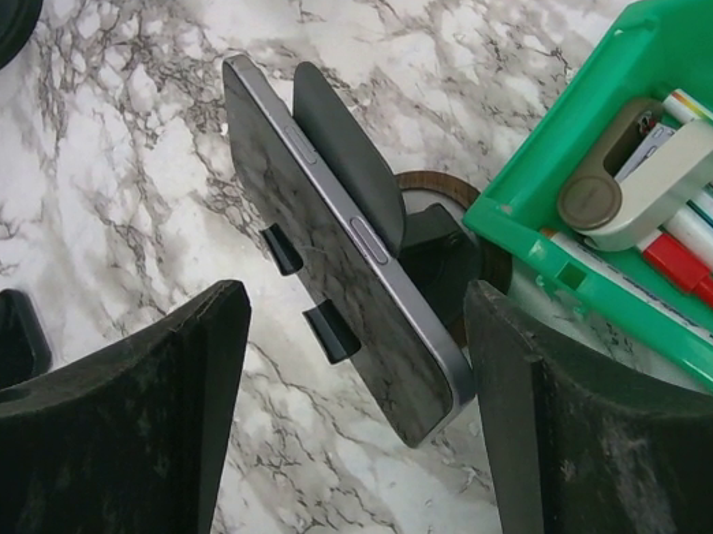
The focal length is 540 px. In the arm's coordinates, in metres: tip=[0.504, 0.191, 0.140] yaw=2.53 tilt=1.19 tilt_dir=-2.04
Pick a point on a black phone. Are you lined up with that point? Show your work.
Black phone: pixel (2, 350)
Where the gripper would land if lowered vertically: (363, 298)
Offset right in the image ≈ -0.295 m
Offset up in the image ≈ -0.001 m
Image right, in the arm's axes = (cos(yaw), sin(yaw)) = (cos(2.53), sin(2.53)) = (-0.819, 0.574)
Image up, in the arm's axes = (-sin(yaw), cos(yaw)) = (-0.574, -0.819)
Move = offset right × image right + offset up × image up = -0.295 × (-0.819, 0.574) + (-0.001) × (-0.574, -0.819) = (0.242, -0.169) m
Target = tip + move = (0.504, 0.191) + (0.242, -0.169) = (0.746, 0.022) m
Distance to move = √(0.242² + (-0.169)²) = 0.295 m
Lined up (within 0.02 m)? 0.295 ≥ 0.02, so no
